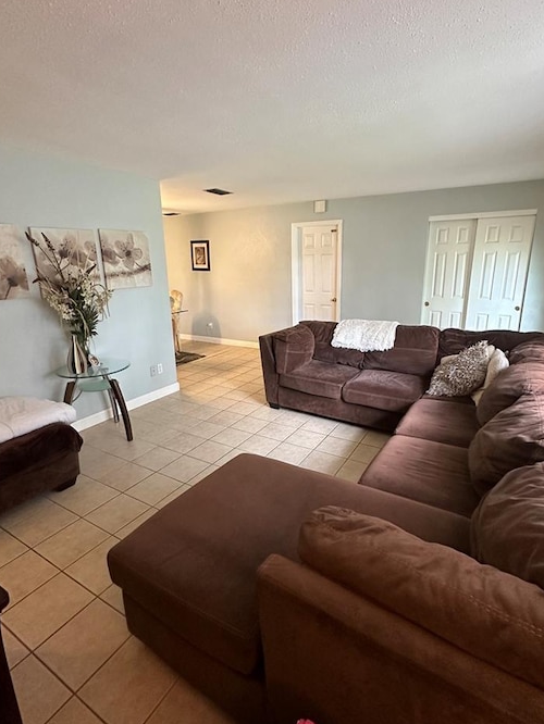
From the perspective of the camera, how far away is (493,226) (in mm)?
4375

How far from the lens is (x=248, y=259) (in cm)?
606

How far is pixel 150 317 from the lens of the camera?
153 inches

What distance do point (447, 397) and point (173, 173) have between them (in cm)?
309

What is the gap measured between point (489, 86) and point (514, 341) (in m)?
1.91

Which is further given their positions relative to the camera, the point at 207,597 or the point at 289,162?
the point at 289,162

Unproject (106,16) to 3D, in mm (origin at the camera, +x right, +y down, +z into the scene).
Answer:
(-563, -1175, 1236)

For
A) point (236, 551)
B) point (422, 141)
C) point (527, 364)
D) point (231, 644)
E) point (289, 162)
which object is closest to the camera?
point (231, 644)

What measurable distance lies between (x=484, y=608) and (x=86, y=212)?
11.8ft

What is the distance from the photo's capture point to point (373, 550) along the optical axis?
2.80 ft

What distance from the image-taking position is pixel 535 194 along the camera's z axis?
409cm

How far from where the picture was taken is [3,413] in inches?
95.1

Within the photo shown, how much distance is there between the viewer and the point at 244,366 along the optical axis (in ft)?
17.5

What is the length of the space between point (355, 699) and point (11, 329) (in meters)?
3.08

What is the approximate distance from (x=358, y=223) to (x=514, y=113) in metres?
3.03

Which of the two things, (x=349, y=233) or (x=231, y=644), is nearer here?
(x=231, y=644)

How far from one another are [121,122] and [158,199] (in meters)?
1.62

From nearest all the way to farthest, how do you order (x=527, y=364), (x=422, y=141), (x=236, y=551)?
(x=236, y=551)
(x=527, y=364)
(x=422, y=141)

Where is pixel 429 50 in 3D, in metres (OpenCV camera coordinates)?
(0.64, -1.28, 1.48)

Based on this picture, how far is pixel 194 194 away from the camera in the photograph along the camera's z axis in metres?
4.50

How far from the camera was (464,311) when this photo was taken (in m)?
4.76

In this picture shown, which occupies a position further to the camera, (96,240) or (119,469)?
(96,240)

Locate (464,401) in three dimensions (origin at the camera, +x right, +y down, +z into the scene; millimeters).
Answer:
(1415, 286, 2718)
